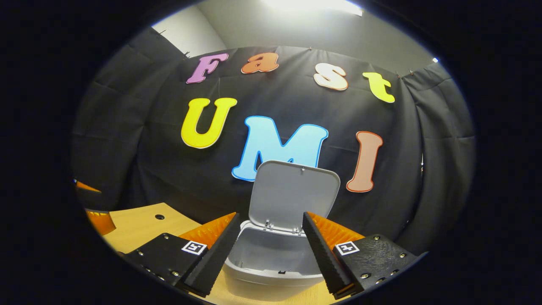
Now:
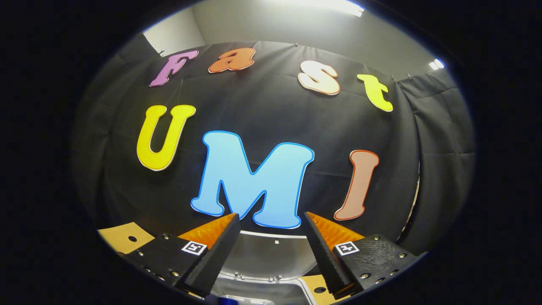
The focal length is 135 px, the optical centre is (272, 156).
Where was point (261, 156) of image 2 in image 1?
[289, 134]
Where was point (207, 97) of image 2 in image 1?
[244, 92]
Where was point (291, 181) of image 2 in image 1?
[312, 152]
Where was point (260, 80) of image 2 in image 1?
[285, 80]
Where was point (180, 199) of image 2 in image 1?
[219, 171]
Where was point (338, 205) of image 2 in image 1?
[350, 176]
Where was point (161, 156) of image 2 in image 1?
[207, 136]
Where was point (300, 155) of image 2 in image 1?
[317, 133]
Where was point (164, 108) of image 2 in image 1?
[207, 100]
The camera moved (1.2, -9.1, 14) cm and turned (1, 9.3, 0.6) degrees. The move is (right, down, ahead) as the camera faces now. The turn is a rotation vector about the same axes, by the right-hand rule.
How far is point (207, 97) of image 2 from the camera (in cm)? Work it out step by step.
Match in image 1: (244, 92)
Lens distortion: too large to triangulate
Depth by eye ≈ 41.9 cm
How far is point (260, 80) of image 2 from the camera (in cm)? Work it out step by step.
Match in image 1: (285, 80)
Lens distortion: too large to triangulate
Depth by eye ≈ 43.4 cm
